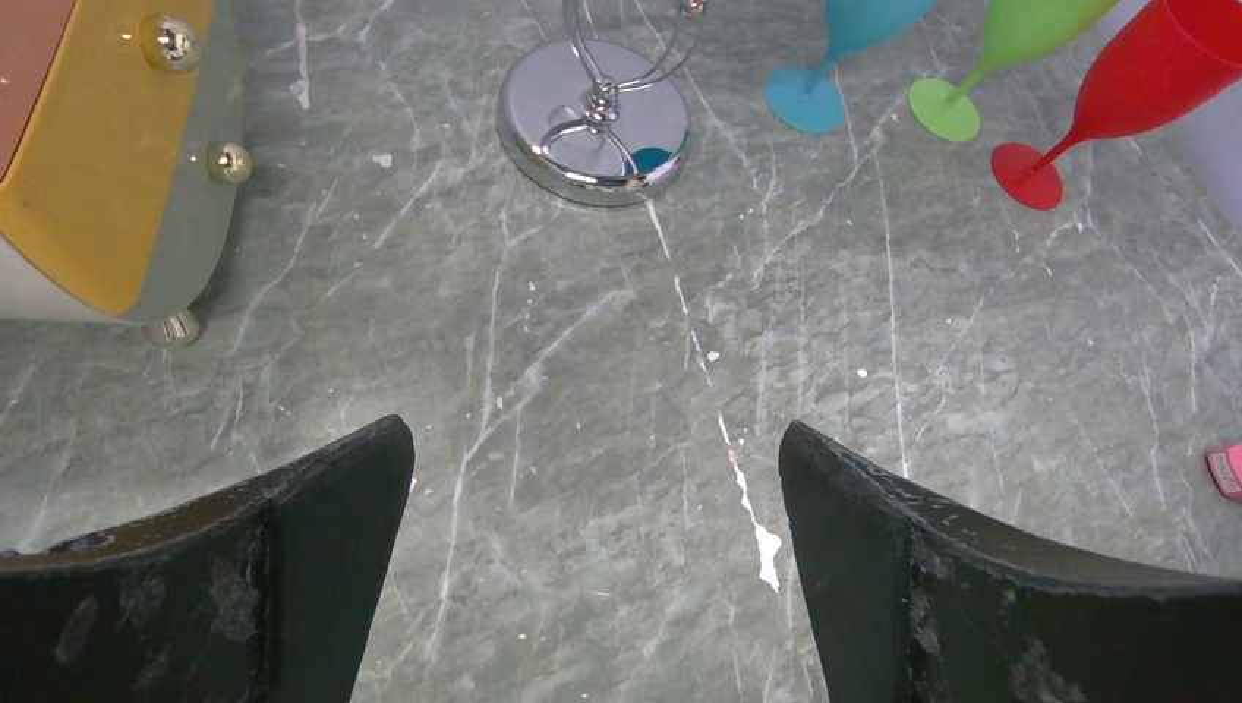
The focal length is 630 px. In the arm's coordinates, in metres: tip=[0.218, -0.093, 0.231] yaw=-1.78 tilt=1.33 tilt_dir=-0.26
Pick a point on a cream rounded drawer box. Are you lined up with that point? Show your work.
Cream rounded drawer box: at (122, 154)
Where the gripper would land if lowered straight down: (510, 554)
Error right in the picture ≈ -0.176 m
Error up in the picture ≈ 0.128 m
Picture right, in the arm's axes = (cos(yaw), sin(yaw)) = (cos(-1.78), sin(-1.78)) = (-0.208, -0.978)
Picture up, in the arm's axes = (-sin(yaw), cos(yaw)) = (0.978, -0.208)
Move = error right * picture right + error up * picture up = -0.176 * (-0.208, -0.978) + 0.128 * (0.978, -0.208) = (0.162, 0.146) m
Goal = tip + move = (0.218, -0.093) + (0.162, 0.146) = (0.380, 0.053) m
Length of the move = sqrt(0.162^2 + 0.146^2) = 0.218 m
Lined up (within 0.02 m)? 0.218 >= 0.02, so no
